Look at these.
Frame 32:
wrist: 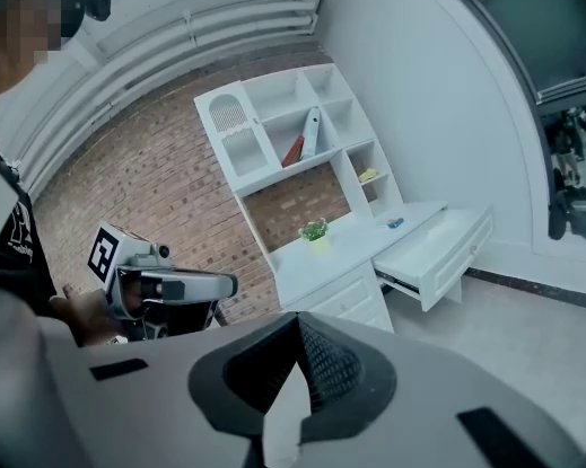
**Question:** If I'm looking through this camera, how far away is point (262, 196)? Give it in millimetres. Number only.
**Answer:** 1201

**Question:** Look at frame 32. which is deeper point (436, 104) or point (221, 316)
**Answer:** point (221, 316)

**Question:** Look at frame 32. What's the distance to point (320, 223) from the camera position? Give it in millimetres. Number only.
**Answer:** 1002

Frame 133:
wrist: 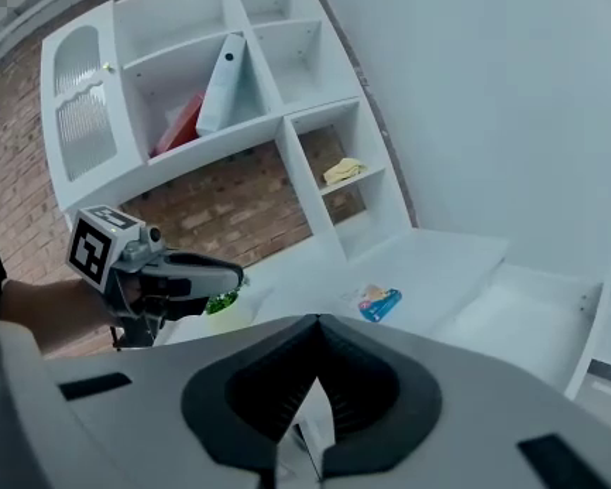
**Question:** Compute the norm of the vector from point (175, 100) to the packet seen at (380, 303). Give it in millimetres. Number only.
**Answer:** 947

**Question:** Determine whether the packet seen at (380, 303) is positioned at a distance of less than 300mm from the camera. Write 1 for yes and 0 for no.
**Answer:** 0

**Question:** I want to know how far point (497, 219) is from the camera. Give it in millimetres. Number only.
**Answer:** 640

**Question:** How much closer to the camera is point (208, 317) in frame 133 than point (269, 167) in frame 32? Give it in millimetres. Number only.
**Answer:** 308

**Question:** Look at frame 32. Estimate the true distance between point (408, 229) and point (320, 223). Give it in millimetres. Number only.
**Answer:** 484

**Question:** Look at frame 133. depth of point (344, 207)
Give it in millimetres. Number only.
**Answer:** 968

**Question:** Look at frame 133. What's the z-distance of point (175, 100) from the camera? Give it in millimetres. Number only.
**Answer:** 635

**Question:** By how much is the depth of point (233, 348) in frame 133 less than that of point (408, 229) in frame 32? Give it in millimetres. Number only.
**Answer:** 606

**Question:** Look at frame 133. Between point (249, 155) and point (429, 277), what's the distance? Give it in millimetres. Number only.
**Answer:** 771

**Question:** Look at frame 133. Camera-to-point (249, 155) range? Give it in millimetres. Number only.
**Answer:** 813

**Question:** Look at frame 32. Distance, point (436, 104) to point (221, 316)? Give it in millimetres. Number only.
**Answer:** 2103

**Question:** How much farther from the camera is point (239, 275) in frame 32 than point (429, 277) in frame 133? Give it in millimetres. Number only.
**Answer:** 768

